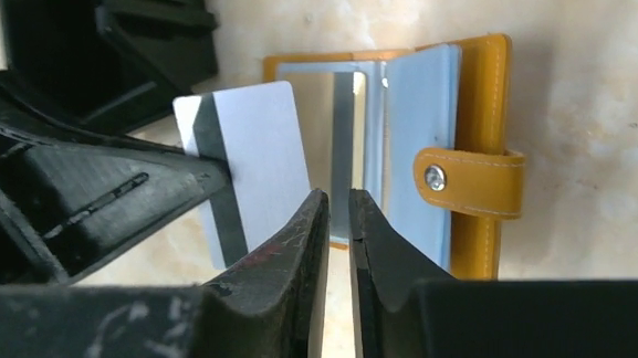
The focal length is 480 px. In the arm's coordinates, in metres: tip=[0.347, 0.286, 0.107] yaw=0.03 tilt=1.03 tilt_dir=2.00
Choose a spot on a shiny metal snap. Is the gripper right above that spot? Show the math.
Shiny metal snap: at (436, 180)
Where the gripper would land: (412, 186)
Gap right in the image: about 0.017 m
Gap up in the image: about 0.004 m
Image right, in the arm's axes = (cos(yaw), sin(yaw)) = (cos(0.03), sin(0.03)) = (1.000, 0.030)
Image up, in the arm's axes = (-sin(yaw), cos(yaw)) = (-0.030, 1.000)
Move = gap right * image right + gap up * image up = 0.017 * (1.000, 0.030) + 0.004 * (-0.030, 1.000) = (0.017, 0.005) m
New position = tip + move = (0.347, 0.286) + (0.017, 0.005) = (0.364, 0.291) m
Length of the move = sqrt(0.017^2 + 0.005^2) = 0.018 m
Lined up (within 0.02 m)? 0.018 < 0.02, so yes
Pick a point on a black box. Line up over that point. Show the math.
Black box: at (106, 34)
Where the gripper would land: (412, 186)
Gap right in the image: about -0.149 m
Gap up in the image: about 0.072 m
Image right, in the arm's axes = (cos(yaw), sin(yaw)) = (cos(0.03), sin(0.03)) = (1.000, 0.030)
Image up, in the arm's axes = (-sin(yaw), cos(yaw)) = (-0.030, 1.000)
Move = gap right * image right + gap up * image up = -0.149 * (1.000, 0.030) + 0.072 * (-0.030, 1.000) = (-0.151, 0.068) m
New position = tip + move = (0.347, 0.286) + (-0.151, 0.068) = (0.196, 0.354) m
Length of the move = sqrt((-0.151)^2 + 0.068^2) = 0.166 m
Lined up before the move (within 0.02 m)? 0.166 >= 0.02, so no
